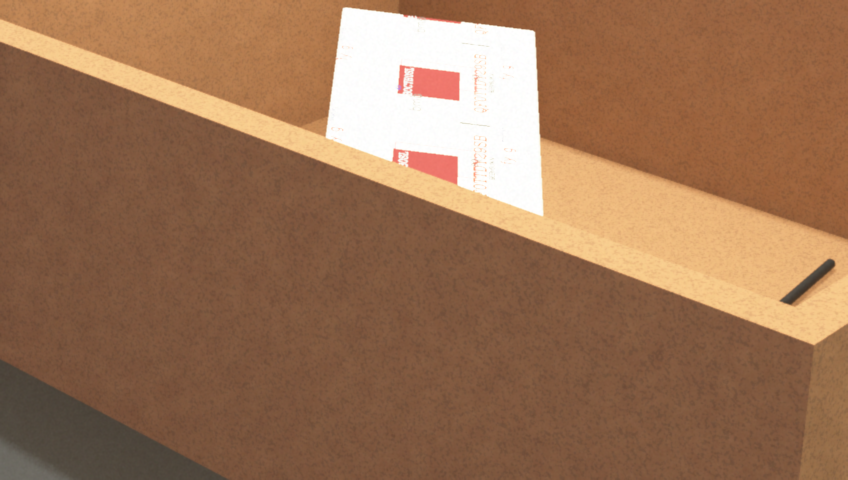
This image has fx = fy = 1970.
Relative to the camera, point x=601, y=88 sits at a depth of 33.2 in.
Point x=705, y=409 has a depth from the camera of 18.8 in.
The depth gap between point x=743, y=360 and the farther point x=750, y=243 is 12.3 in.
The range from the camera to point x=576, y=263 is 19.4 in.
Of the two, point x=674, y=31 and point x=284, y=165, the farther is point x=674, y=31.
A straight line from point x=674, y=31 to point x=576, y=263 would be 13.2 in long.
